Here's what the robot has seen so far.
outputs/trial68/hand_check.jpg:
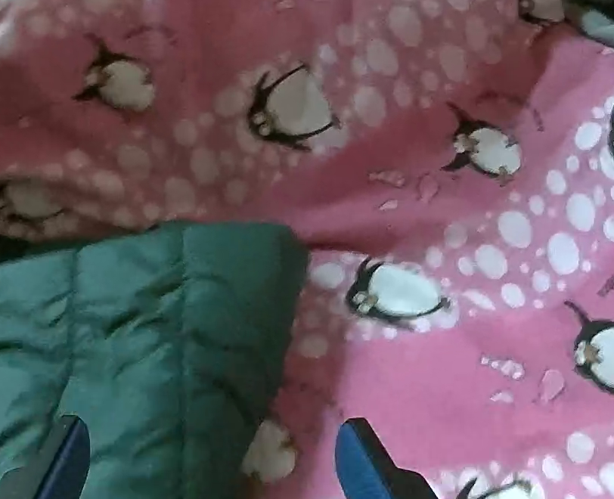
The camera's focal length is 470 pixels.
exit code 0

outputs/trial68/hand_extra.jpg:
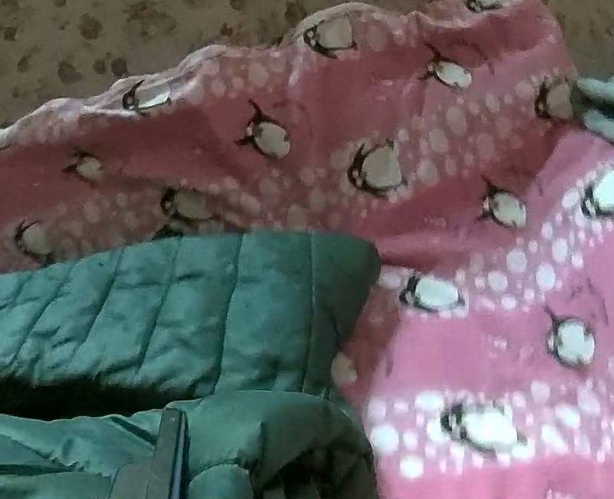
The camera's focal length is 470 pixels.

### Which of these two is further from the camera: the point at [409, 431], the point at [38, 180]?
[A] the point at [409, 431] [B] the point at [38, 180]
B

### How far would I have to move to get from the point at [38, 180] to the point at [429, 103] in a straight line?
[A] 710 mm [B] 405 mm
B

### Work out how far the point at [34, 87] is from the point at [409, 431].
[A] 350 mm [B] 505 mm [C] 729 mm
B

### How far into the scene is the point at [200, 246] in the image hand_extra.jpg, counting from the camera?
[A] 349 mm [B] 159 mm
A

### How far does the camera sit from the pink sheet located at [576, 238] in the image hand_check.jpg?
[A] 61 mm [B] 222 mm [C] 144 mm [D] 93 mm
B

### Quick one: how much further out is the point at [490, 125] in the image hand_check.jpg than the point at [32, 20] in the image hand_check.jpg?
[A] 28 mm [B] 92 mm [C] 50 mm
C

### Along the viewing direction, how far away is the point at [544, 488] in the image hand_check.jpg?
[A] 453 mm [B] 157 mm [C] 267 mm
B

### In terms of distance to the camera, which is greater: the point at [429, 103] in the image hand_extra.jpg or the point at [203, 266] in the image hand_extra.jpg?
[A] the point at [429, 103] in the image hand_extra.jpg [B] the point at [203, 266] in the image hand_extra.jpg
A

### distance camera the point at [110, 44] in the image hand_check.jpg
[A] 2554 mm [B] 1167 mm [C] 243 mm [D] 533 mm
C

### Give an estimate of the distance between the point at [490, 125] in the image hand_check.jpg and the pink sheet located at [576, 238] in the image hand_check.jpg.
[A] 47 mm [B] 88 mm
B

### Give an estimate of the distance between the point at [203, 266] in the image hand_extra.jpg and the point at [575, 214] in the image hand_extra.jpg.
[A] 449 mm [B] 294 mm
B

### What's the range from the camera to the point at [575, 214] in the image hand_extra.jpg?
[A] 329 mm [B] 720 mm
A

